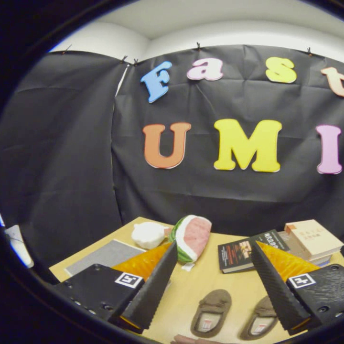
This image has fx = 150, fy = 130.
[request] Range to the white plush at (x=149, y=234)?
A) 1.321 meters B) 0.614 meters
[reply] B
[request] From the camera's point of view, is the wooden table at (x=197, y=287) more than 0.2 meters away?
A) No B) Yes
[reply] B
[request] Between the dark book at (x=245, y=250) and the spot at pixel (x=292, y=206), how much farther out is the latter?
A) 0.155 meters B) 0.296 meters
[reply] A
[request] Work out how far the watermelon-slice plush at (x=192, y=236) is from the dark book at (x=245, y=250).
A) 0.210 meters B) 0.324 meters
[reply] A
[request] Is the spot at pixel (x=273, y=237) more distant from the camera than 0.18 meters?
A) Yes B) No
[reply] A
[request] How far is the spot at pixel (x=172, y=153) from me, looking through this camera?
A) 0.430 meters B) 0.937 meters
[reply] B
